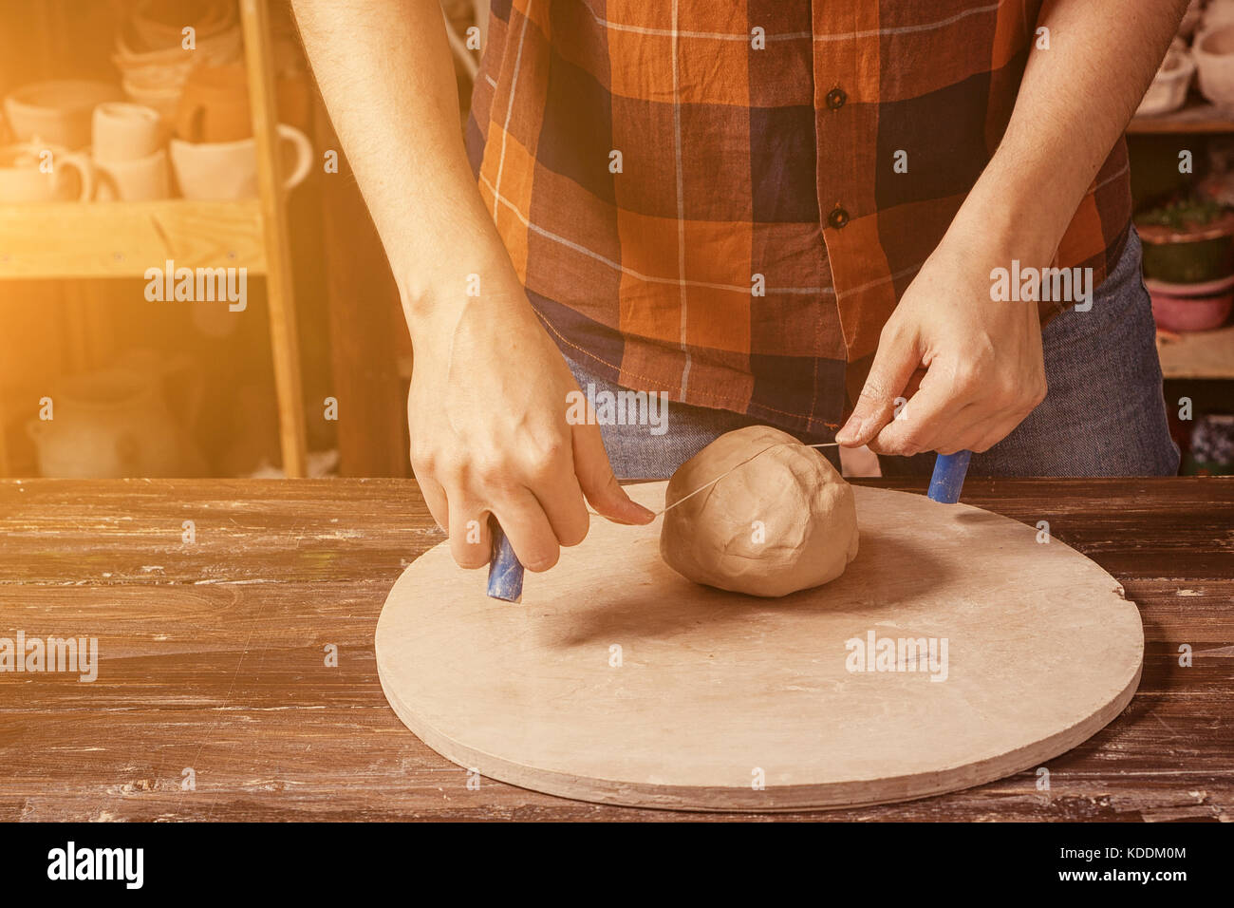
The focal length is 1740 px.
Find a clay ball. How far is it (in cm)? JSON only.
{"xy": [759, 516], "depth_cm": 88.8}
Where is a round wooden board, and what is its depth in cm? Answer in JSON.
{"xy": [765, 668], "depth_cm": 83.5}
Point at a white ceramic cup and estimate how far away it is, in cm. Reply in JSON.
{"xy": [233, 165], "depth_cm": 149.4}
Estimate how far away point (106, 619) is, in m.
0.91
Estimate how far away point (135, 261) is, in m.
1.51
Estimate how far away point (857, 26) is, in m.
0.97
